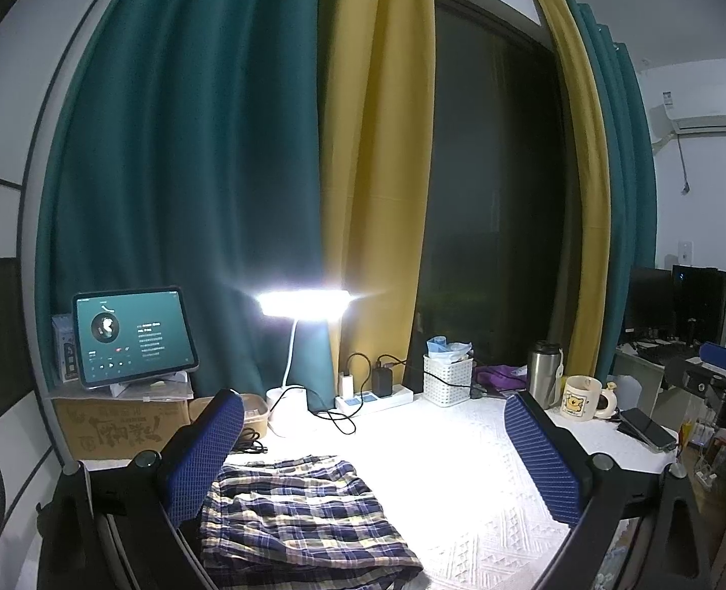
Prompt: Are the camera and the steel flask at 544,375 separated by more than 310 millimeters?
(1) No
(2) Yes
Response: 2

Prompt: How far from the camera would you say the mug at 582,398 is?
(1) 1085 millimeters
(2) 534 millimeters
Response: 2

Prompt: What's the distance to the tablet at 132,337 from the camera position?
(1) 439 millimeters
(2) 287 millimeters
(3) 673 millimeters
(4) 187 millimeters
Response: 1

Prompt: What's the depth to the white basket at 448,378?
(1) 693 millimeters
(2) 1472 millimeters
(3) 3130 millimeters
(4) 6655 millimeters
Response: 1

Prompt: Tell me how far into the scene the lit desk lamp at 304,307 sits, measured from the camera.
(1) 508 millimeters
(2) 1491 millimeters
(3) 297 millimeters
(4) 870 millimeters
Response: 1

